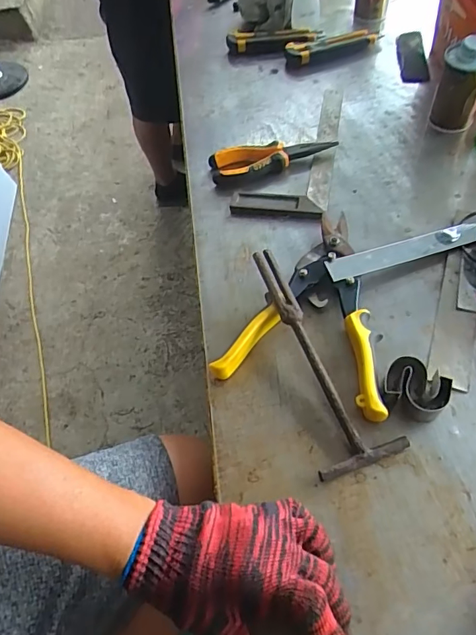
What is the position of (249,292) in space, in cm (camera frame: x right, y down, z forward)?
(1.2, -2.6, 50.0)

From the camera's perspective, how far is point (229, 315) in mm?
487

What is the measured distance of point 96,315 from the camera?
4.739 ft

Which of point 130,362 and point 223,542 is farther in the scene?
point 130,362

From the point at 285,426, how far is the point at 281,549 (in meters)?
0.117

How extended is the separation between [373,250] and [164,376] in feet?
2.964

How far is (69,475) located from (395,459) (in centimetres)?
25.7

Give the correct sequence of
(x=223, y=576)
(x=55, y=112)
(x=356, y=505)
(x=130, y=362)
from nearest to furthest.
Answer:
(x=223, y=576) < (x=356, y=505) < (x=130, y=362) < (x=55, y=112)

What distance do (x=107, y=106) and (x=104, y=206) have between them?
0.644 meters

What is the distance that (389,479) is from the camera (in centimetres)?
38.5

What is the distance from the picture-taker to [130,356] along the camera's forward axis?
4.418ft

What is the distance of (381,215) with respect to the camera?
21.23 inches

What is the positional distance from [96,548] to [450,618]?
0.824ft

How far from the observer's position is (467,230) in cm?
51.0

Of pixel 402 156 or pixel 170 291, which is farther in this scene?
pixel 170 291

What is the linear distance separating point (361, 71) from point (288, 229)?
1.109 feet

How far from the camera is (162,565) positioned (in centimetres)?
32.1

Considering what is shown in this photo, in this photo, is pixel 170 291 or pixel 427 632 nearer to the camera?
pixel 427 632

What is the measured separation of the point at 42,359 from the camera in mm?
1378

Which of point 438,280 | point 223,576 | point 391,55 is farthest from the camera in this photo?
point 391,55

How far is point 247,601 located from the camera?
11.74 inches

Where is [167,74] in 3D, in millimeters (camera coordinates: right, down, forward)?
(-175, -605, 1176)

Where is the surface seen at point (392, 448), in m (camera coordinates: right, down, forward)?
(0.129, 0.109, 0.393)
